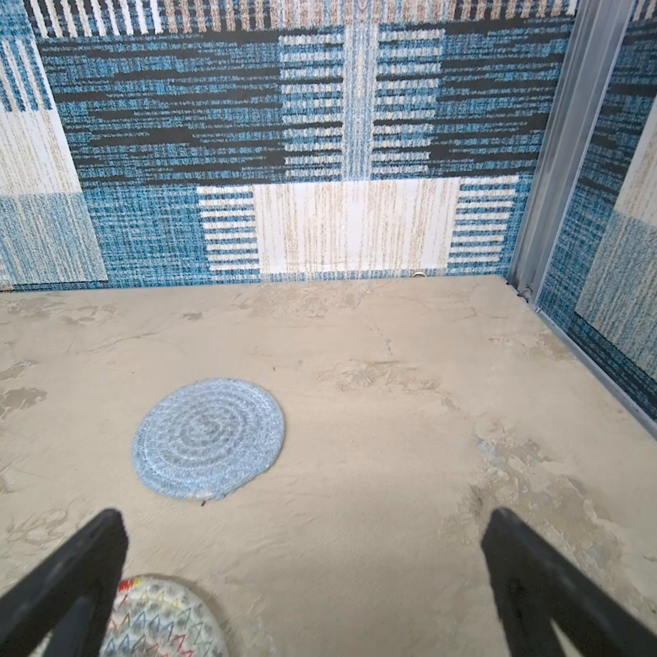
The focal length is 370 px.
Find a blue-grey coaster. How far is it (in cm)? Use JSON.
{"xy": [207, 441], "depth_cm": 26.6}
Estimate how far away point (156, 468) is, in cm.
24.8
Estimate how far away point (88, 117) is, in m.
0.42
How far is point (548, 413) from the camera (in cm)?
28.3
